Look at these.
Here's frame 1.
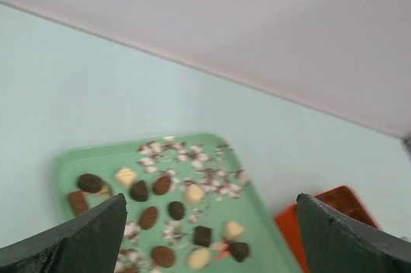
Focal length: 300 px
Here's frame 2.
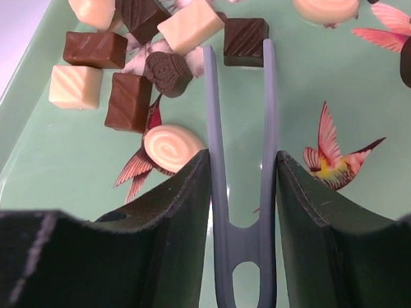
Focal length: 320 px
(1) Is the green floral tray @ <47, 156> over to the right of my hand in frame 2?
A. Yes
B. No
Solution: B. No
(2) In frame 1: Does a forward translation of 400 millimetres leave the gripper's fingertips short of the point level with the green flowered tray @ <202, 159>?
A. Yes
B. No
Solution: B. No
